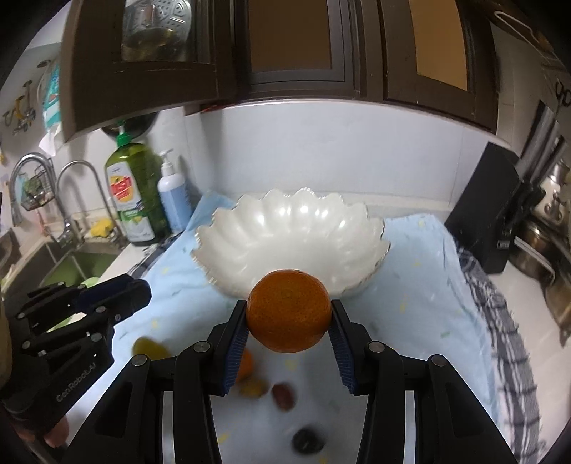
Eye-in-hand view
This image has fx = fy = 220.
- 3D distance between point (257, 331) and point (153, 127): 0.496 metres
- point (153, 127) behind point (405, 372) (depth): 0.307 metres
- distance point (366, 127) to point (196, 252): 0.364 metres
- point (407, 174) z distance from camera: 0.397 metres
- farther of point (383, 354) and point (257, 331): point (257, 331)
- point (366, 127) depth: 0.354 metres
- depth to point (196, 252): 0.281 metres
